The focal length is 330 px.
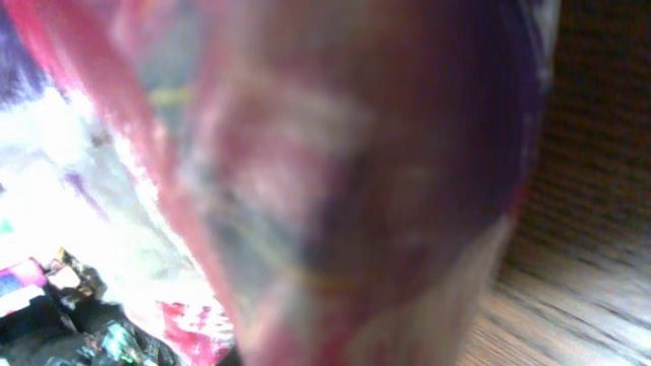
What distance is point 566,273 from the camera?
6.5 centimetres

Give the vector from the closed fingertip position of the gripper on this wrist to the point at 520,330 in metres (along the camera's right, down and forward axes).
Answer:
(0.047, 0.000, -0.017)

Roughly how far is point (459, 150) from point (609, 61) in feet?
0.079

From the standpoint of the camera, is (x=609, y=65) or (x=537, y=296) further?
(x=537, y=296)

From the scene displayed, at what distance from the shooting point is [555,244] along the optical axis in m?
0.064

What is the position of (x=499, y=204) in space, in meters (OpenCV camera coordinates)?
(0.035, 0.004, 0.065)

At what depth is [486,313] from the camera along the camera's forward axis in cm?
8.2

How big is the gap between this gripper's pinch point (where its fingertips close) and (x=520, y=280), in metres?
0.051

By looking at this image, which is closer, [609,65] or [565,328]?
[609,65]

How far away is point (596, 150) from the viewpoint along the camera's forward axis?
0.175 ft

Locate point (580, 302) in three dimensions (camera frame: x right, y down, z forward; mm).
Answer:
(51, 24, 65)

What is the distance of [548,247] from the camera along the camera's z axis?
0.065 m

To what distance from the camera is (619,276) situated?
0.192 ft

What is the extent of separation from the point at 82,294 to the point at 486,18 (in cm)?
59.4

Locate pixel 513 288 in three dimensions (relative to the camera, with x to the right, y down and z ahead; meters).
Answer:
(0.043, 0.024, 0.074)

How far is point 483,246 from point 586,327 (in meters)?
0.026

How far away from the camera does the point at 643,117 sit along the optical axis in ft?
0.158

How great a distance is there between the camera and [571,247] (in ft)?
0.204

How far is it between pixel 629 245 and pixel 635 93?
2.6 centimetres

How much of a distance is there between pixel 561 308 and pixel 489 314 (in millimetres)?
17

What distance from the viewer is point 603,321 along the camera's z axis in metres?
0.063
